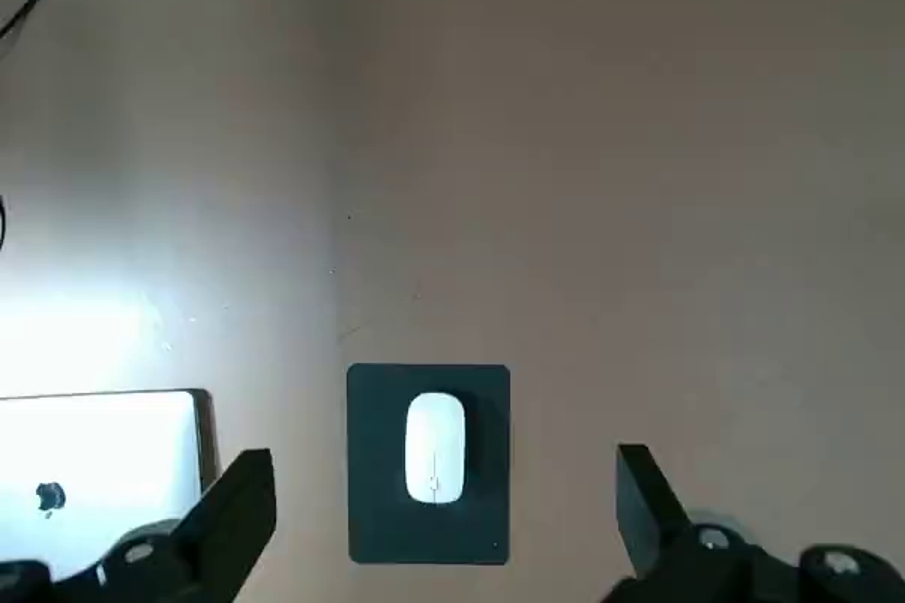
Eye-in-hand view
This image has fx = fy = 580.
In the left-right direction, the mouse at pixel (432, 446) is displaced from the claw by 0.04 m left.
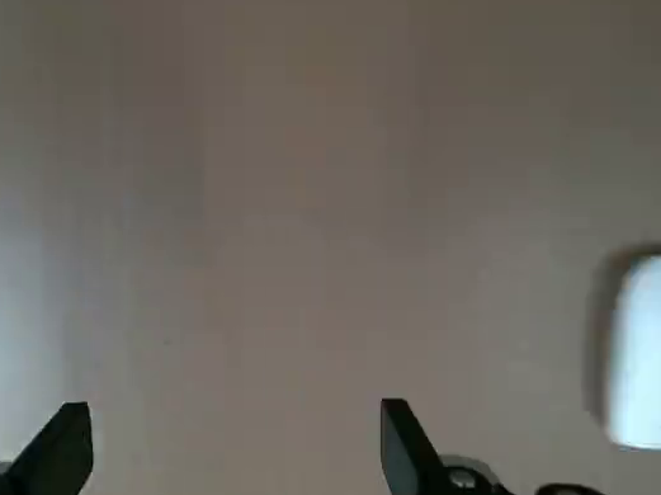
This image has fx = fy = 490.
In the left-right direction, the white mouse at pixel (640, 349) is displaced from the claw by 0.20 m right.
